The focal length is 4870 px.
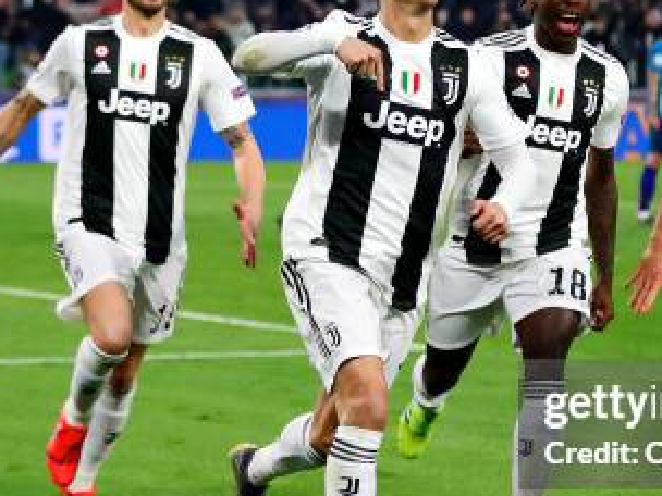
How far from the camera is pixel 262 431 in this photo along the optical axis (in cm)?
2421

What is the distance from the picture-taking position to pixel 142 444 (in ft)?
76.7

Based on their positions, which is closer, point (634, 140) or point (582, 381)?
point (582, 381)

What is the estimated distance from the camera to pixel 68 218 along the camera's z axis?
19.2m

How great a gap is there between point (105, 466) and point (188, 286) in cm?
1599

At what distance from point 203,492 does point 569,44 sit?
123 inches

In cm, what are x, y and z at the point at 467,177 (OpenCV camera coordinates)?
(54, -28, 1926)

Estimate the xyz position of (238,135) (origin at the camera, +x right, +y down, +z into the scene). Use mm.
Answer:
(-368, -446, 19385)

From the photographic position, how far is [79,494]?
19010mm

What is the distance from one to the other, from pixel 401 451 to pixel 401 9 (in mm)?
4354

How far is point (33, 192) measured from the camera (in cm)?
5853

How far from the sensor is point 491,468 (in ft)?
72.2

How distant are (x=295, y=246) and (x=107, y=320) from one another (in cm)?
243

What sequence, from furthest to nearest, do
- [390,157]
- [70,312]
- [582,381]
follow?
[582,381]
[70,312]
[390,157]

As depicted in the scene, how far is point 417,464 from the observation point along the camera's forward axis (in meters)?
22.2

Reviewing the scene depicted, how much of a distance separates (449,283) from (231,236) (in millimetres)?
28499

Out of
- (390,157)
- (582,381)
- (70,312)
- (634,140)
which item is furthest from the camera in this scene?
(634,140)

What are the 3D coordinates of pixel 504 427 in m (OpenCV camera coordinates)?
(0.87, 0.90, 24.41)

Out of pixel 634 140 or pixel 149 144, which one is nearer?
pixel 149 144

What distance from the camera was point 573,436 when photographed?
71.1ft

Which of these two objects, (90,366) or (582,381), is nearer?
(90,366)

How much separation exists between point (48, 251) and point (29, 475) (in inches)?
866

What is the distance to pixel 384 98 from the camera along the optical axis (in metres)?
16.1
